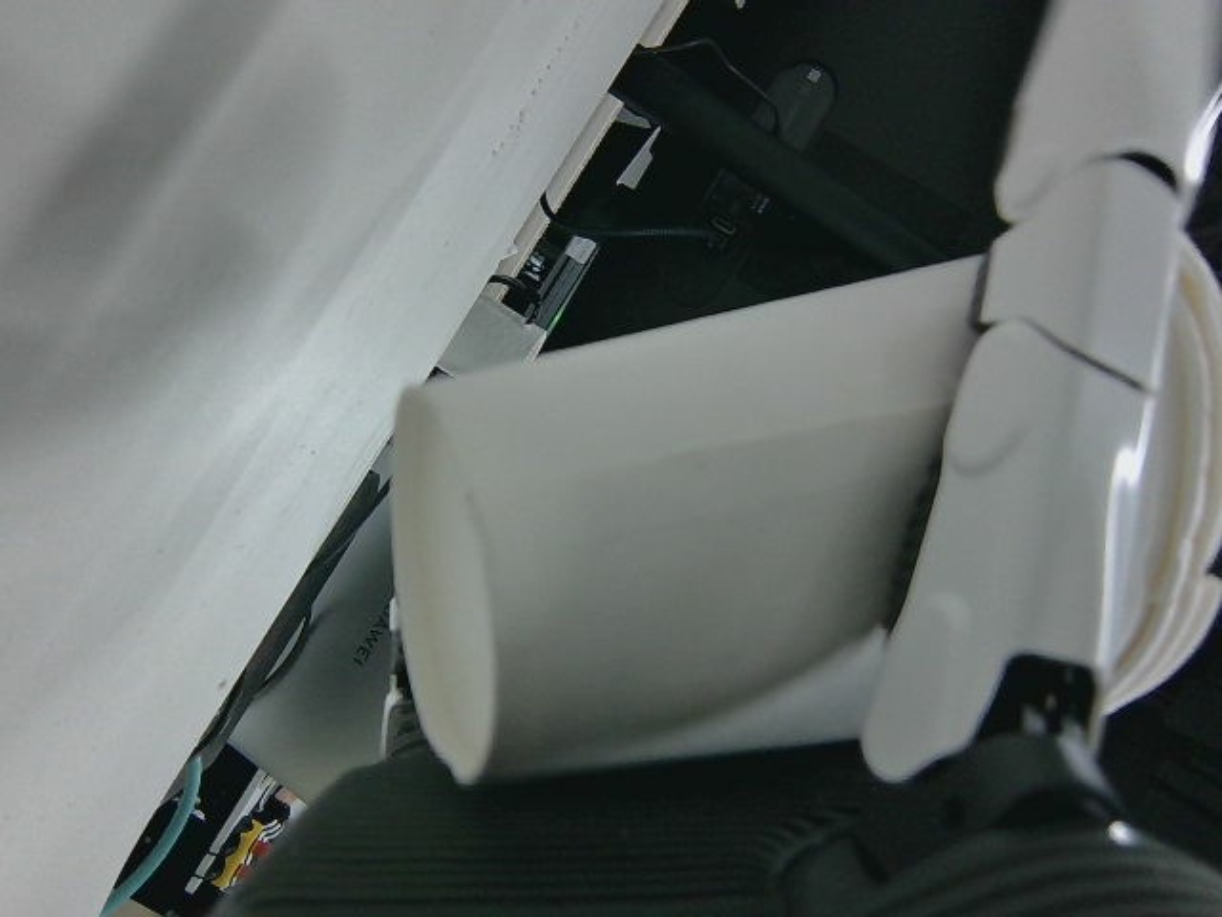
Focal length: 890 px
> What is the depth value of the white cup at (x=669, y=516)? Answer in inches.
4.1 in
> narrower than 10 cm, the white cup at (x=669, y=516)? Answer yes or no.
yes
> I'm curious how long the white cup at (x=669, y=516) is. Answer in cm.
7.0 cm
